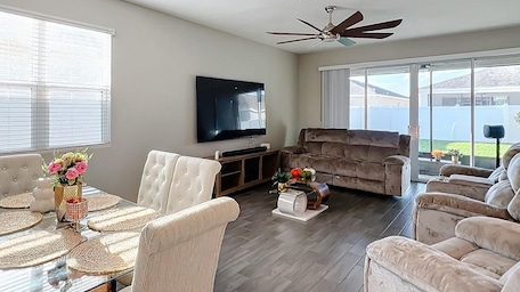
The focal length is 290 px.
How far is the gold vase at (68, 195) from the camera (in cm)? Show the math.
Opposite edges: (66, 185), (66, 221)
True span ≈ 21.9 cm
Apparent span = 221 − 185 = 36 px
Distance from the camera = focal length × true span / apparent span = 290 × 21.9 / 36 = 176.4 cm
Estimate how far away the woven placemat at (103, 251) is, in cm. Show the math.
Opposite edges: (66, 259), (137, 252)
True span ≈ 33.5 cm
Apparent span = √((137 − 66)² + (259 − 252)²) = 71 px
Distance from the camera = focal length × true span / apparent span = 290 × 33.5 / 71 = 136.8 cm
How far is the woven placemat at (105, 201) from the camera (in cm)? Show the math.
Opposite edges: (87, 205), (122, 199)
True span ≈ 24.7 cm
Apparent span = √((122 − 87)² + (205 − 199)²) = 36 px
Distance from the camera = focal length × true span / apparent span = 290 × 24.7 / 36 = 199.0 cm
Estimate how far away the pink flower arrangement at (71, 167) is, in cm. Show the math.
Opposite edges: (44, 167), (87, 167)
True span ≈ 26.1 cm
Apparent span = 87 − 44 = 43 px
Distance from the camera = focal length × true span / apparent span = 290 × 26.1 / 43 = 176.0 cm
